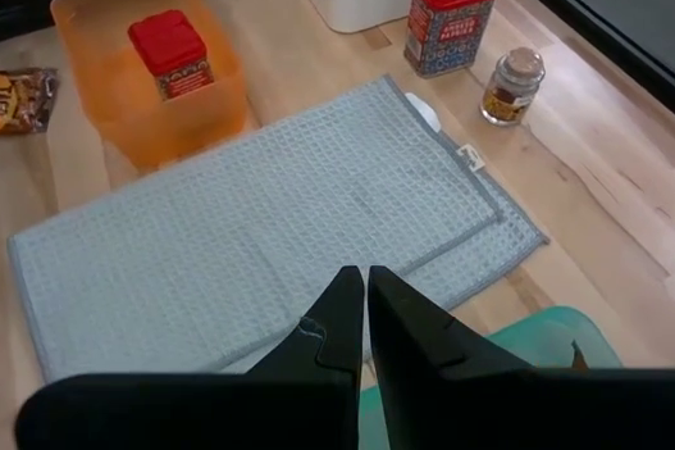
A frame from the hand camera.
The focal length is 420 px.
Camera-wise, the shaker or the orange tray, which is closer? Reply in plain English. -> The shaker is the nearer one.
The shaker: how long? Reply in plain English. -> close to 6.6 cm
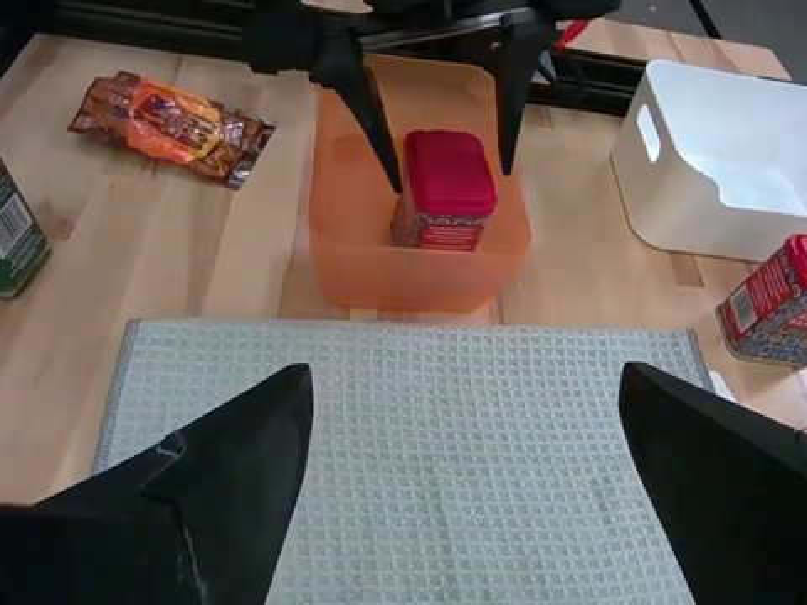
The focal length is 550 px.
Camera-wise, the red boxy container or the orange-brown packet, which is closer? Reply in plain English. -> The red boxy container is the nearer one.
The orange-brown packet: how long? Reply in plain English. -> close to 12.4 cm
